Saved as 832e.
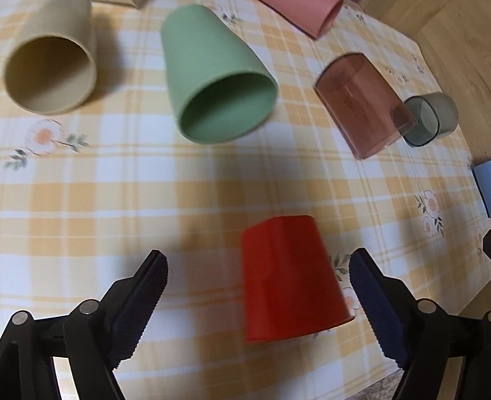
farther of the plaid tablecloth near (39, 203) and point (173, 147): point (173, 147)
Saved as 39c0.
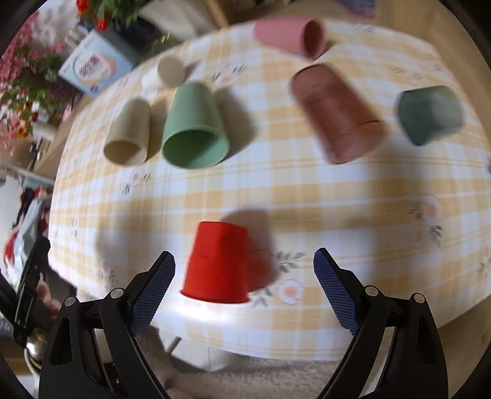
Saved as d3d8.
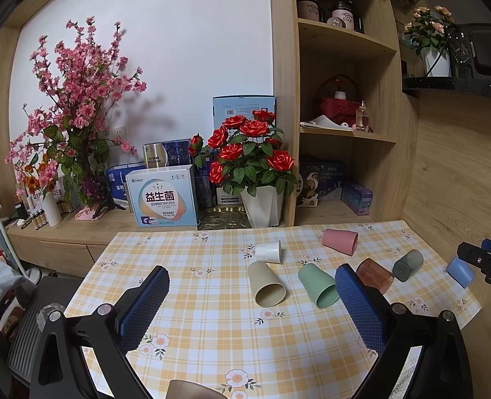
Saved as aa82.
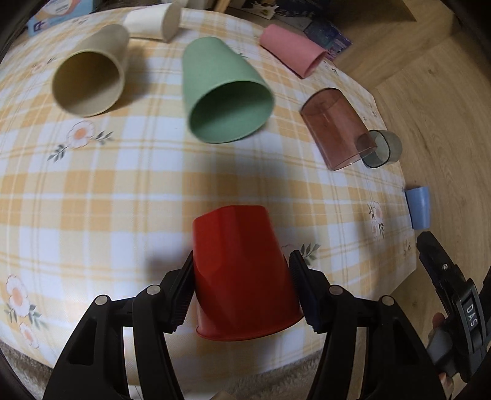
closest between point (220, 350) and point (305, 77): point (220, 350)
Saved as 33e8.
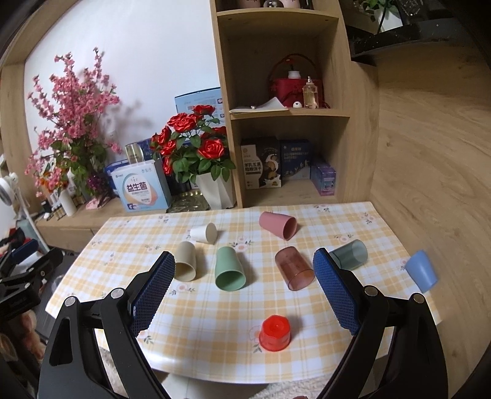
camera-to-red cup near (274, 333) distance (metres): 0.26
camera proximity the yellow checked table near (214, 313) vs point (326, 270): point (326, 270)
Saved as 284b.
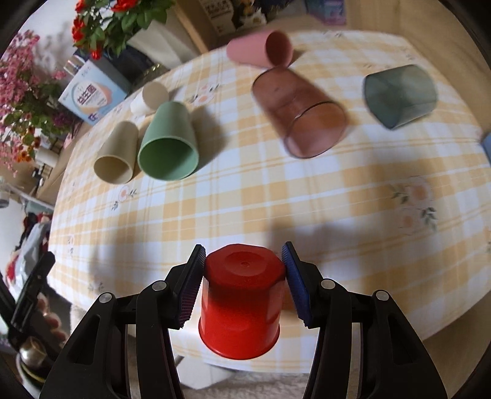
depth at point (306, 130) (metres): 0.16
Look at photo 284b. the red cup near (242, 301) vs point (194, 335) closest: red cup near (242, 301)
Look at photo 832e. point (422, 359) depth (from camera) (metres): 0.05
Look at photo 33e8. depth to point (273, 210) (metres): 0.71
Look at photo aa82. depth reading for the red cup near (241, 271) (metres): 0.08
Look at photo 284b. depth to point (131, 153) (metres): 0.26
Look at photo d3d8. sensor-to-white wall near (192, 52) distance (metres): 0.78
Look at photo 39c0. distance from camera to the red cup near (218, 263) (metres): 0.14
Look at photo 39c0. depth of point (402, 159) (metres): 0.16
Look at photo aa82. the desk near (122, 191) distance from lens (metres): 0.12
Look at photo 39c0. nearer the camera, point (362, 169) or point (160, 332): point (362, 169)
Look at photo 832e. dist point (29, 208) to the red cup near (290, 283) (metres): 0.17
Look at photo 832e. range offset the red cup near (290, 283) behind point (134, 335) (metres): 0.05
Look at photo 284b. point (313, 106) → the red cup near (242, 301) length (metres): 0.14
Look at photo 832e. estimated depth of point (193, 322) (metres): 0.16
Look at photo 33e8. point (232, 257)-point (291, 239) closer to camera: point (232, 257)
